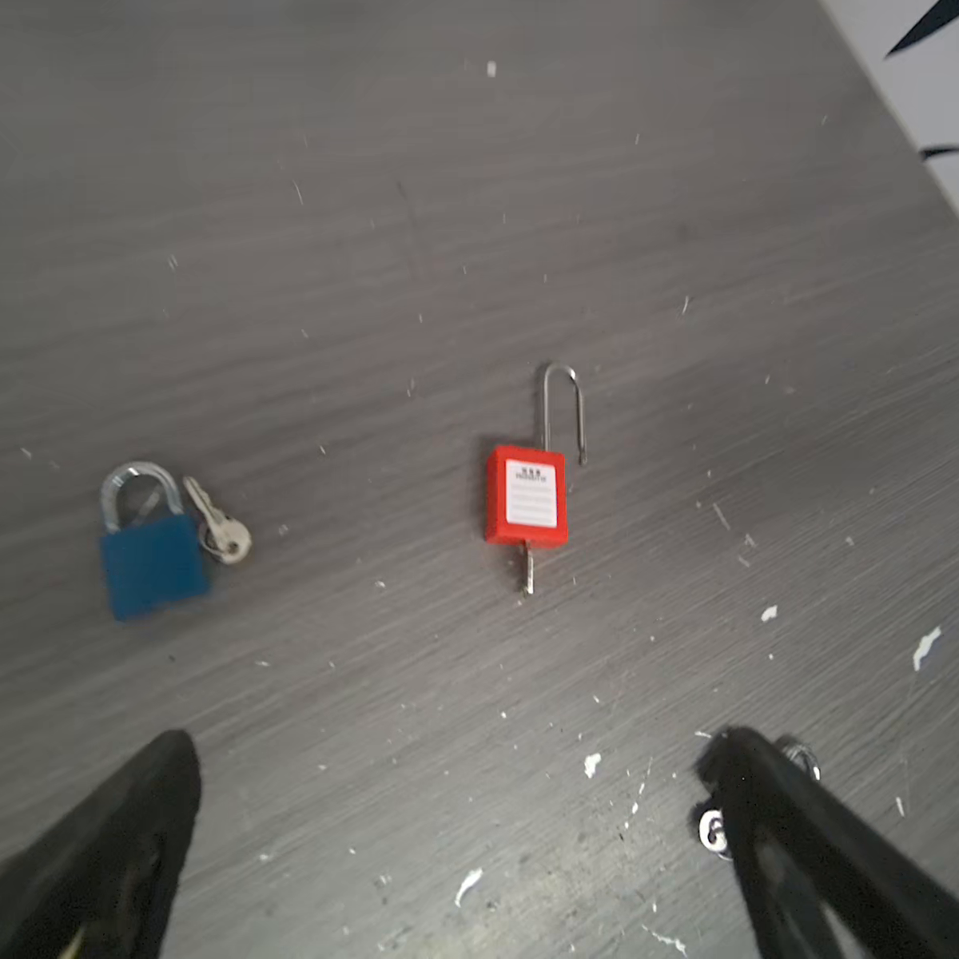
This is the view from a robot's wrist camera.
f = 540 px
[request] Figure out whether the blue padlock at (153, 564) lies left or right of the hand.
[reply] left
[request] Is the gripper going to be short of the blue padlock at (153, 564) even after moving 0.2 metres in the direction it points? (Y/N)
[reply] N
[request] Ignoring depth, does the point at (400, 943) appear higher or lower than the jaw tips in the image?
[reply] lower
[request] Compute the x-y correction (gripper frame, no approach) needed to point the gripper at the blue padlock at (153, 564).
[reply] 0.127 metres to the left, then 0.054 metres down
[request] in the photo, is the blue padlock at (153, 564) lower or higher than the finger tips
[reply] higher
